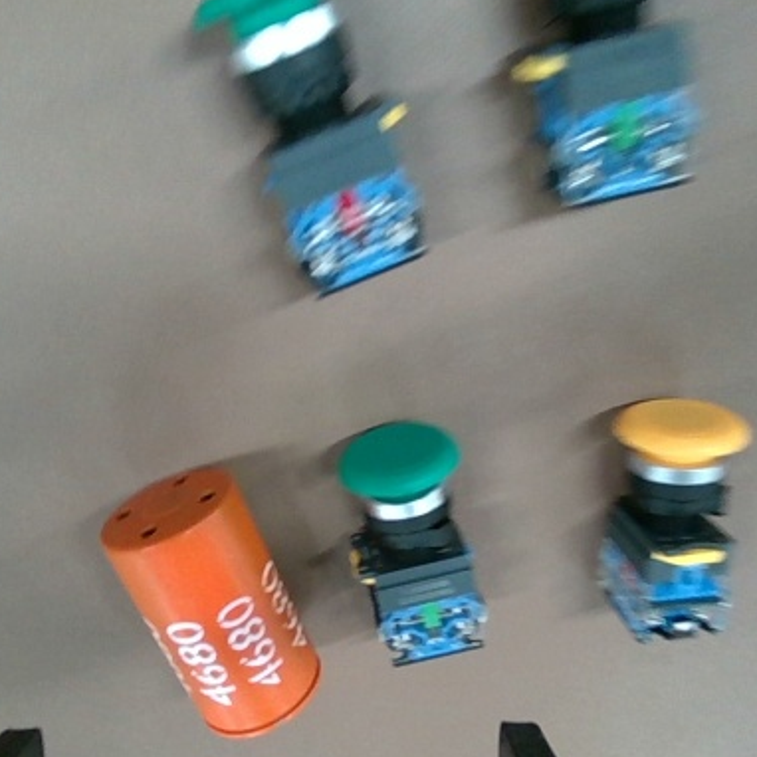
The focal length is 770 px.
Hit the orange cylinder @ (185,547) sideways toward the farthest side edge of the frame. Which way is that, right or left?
right
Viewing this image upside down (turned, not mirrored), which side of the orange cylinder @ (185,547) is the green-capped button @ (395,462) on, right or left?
left
